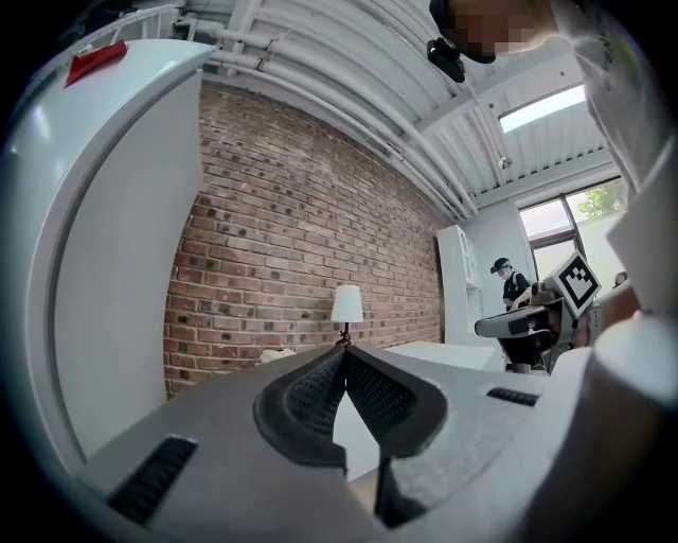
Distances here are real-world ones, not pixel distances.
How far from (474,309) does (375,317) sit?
5.416 feet

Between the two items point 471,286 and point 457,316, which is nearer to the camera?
point 457,316

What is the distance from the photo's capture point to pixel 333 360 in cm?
9.3

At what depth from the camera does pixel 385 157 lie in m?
1.461

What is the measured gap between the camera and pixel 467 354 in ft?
2.312

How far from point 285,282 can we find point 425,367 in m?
0.727

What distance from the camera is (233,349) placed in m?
0.550

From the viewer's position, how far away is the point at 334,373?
0.092m

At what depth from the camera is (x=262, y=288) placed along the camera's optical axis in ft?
2.187

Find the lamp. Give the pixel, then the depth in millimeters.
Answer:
(346,307), 714 millimeters

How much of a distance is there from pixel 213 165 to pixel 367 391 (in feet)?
3.353

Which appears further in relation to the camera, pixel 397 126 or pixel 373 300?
pixel 397 126

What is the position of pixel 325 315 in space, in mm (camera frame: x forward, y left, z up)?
(816, 80, -240)

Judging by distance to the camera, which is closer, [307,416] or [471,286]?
[307,416]

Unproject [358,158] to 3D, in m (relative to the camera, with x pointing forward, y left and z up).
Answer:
(1.221, -0.152, 0.966)

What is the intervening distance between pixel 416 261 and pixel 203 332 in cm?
158.8

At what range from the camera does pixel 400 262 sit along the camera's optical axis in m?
1.267

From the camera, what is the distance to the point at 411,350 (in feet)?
3.037
